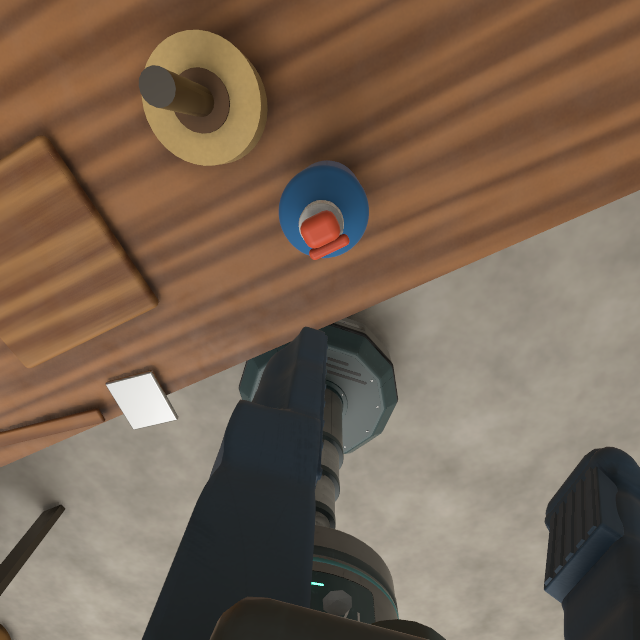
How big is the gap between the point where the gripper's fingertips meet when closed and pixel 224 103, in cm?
41.6

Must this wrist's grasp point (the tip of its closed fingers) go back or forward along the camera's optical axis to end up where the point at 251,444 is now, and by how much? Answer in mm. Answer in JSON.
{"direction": "back", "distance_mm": 70}

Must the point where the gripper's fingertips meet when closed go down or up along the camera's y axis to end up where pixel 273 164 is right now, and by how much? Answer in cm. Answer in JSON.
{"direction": "up", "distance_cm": 22.1}

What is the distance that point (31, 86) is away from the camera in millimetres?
502

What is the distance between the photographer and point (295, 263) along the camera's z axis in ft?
1.895

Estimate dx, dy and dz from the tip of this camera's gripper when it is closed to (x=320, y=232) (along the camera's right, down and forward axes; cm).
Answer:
(0.2, -8.7, 16.3)

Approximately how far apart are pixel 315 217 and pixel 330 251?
30mm

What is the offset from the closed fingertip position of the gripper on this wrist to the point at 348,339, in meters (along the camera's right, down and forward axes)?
(0.090, 0.042, 1.106)

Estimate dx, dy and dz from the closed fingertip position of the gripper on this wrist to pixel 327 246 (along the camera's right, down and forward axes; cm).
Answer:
(0.7, -7.8, 17.6)

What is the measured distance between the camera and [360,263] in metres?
0.574

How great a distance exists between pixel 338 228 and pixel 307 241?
0.026 meters

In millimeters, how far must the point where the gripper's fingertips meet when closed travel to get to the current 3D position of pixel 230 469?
78

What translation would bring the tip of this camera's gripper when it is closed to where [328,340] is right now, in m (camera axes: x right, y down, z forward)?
(0.027, 0.044, 1.092)

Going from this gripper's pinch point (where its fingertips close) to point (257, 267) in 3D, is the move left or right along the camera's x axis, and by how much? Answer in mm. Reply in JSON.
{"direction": "left", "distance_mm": 89}

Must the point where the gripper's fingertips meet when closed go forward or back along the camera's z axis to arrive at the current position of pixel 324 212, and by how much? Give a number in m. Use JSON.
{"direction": "forward", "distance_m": 0.164}

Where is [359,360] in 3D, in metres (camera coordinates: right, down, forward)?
(0.122, 0.125, 1.248)

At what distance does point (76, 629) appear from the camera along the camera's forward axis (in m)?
2.191

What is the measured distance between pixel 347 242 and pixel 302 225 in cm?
3.9

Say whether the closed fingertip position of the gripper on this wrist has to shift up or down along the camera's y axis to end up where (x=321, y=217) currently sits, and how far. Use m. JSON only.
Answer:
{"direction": "up", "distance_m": 0.098}

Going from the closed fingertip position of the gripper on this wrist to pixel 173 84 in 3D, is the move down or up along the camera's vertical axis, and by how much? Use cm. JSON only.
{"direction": "up", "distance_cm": 22.0}
